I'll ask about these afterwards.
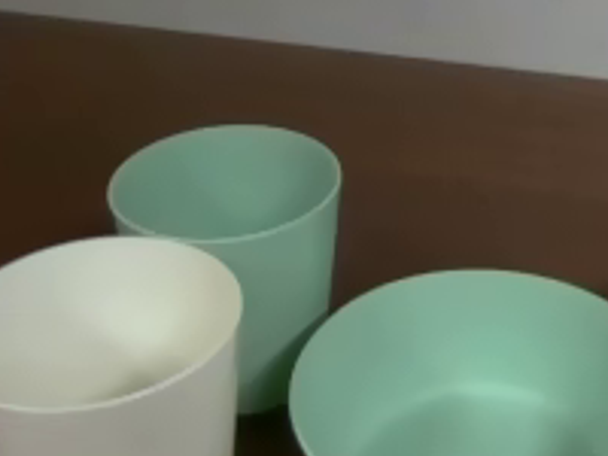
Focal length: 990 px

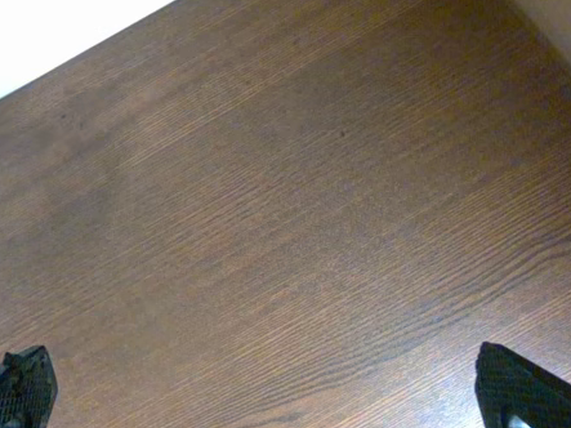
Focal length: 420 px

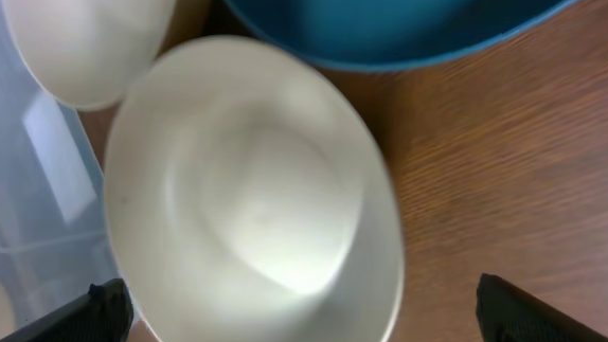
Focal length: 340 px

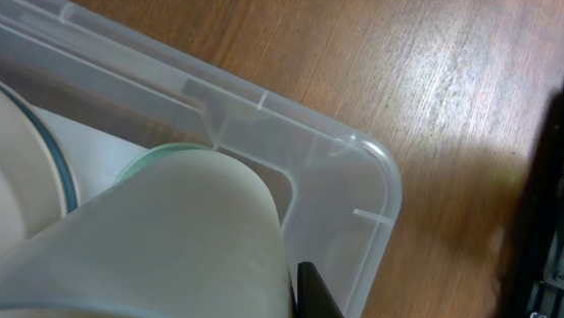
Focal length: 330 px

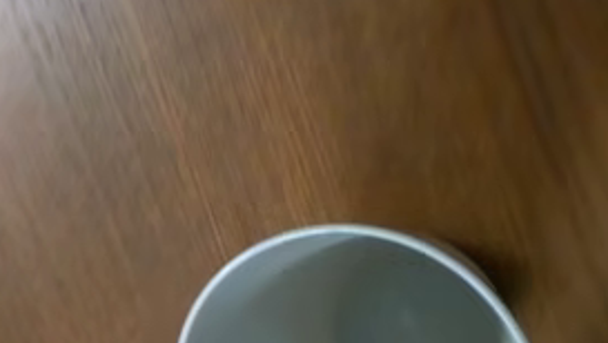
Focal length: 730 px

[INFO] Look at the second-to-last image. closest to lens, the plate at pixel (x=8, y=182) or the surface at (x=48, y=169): The surface at (x=48, y=169)
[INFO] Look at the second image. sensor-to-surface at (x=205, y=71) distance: 427 mm
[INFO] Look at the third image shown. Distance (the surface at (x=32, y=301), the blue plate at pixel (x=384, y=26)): 509 mm
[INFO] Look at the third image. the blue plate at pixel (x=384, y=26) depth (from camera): 177 mm
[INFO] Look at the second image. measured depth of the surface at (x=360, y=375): 355 mm
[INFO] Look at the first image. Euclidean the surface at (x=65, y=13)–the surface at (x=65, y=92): 132 mm
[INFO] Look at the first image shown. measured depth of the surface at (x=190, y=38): 694 mm
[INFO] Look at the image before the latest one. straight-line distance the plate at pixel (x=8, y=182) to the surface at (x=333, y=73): 246 mm
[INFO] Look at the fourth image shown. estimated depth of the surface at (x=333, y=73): 284 mm
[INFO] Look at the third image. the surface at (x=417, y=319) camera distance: 190 mm
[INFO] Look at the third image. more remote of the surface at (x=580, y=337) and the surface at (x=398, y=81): The surface at (x=398, y=81)
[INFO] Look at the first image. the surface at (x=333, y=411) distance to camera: 334 mm
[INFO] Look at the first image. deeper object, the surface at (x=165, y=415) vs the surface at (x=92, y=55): The surface at (x=92, y=55)
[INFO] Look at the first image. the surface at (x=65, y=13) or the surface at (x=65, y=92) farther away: The surface at (x=65, y=13)
